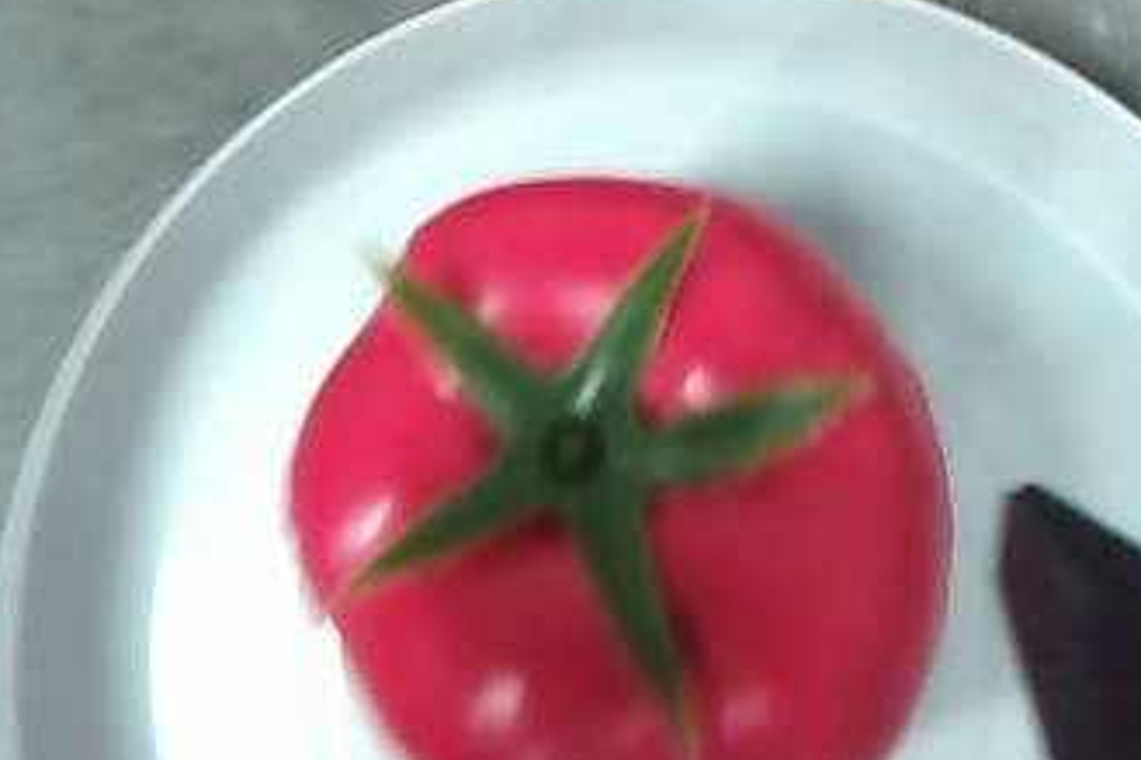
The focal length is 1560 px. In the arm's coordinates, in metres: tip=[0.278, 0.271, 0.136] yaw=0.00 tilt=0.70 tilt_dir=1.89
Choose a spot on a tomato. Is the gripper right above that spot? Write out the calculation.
Tomato: pixel (619, 515)
Where the gripper would land: (588, 562)
Offset right in the picture ≈ 0.003 m
Offset up in the picture ≈ 0.004 m
Picture right, in the arm's axes = (cos(yaw), sin(yaw)) = (cos(0.00), sin(0.00)) = (1.000, 0.000)
Picture up, in the arm's axes = (-sin(yaw), cos(yaw)) = (0.000, 1.000)
Move = offset right * picture right + offset up * picture up = 0.003 * (1.000, 0.000) + 0.004 * (0.000, 1.000) = (0.003, 0.004) m
Target = tip + move = (0.278, 0.271) + (0.003, 0.004) = (0.281, 0.275) m
Distance to move = sqrt(0.003^2 + 0.004^2) = 0.005 m
Lined up (within 0.02 m)? 0.005 < 0.02, so yes
